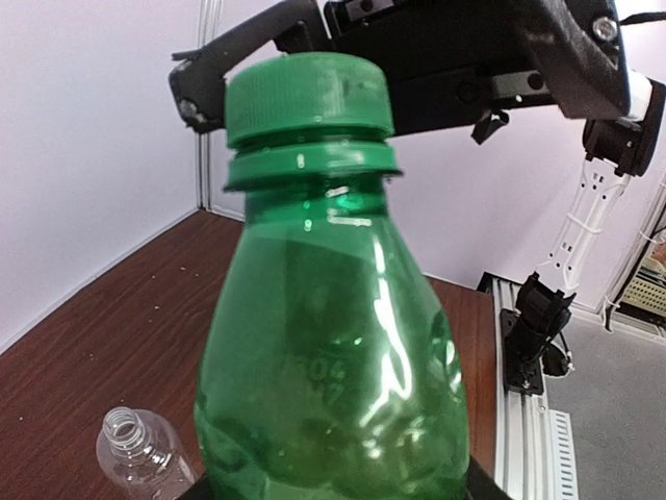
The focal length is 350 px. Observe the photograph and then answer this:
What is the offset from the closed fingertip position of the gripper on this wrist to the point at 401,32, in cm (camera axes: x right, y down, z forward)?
(2.0, -13.3, 1.1)

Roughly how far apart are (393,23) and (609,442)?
1.963 feet

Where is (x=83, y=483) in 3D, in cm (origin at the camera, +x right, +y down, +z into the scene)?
(-28.2, 24.3, 25.6)

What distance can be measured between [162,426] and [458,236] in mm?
645

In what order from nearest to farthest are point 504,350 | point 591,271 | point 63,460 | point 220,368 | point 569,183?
1. point 220,368
2. point 63,460
3. point 504,350
4. point 569,183
5. point 591,271

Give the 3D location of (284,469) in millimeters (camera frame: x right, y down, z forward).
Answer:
(-8, 30, 45)

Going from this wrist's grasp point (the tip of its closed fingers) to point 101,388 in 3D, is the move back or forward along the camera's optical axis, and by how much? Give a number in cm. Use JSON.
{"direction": "forward", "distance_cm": 27.2}

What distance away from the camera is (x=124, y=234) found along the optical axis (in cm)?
61.8

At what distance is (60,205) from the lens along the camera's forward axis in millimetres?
450

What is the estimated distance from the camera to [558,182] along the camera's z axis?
1.927 ft

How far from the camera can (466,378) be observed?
1.574ft

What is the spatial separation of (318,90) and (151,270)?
0.64 m

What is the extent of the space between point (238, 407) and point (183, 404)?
1.337 feet

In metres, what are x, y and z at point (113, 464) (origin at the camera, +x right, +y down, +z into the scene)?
(-0.156, 0.139, 0.177)

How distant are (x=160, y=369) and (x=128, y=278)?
0.761 feet

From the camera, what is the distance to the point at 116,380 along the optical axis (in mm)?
381

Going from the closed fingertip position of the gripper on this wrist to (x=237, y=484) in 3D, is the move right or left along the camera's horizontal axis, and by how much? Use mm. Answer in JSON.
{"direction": "left", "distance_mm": 18}

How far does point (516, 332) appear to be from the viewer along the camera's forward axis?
51.2 centimetres

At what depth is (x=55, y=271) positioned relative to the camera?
46.4 cm

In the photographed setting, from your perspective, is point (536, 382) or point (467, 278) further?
point (467, 278)

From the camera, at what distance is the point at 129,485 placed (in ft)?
0.57

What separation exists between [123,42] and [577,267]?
2.687ft

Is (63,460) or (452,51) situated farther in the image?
(63,460)

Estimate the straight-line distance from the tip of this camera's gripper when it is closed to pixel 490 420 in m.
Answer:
0.42

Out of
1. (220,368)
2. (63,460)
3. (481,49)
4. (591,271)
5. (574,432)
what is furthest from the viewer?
(591,271)

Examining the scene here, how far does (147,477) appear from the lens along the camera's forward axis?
0.18 m

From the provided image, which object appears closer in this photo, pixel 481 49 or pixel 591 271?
pixel 481 49
